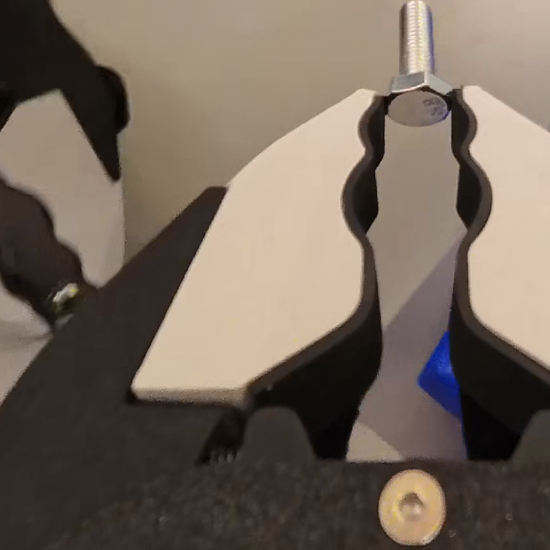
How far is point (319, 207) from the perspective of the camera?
91 millimetres

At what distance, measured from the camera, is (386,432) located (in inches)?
9.42

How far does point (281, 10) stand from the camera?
1.070ft

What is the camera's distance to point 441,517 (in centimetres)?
5.4

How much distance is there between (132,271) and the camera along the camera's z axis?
0.289 ft

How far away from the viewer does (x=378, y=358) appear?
0.085 metres

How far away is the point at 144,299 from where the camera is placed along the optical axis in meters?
0.084

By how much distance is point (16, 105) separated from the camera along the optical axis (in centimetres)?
19.0

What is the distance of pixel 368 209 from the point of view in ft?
0.349
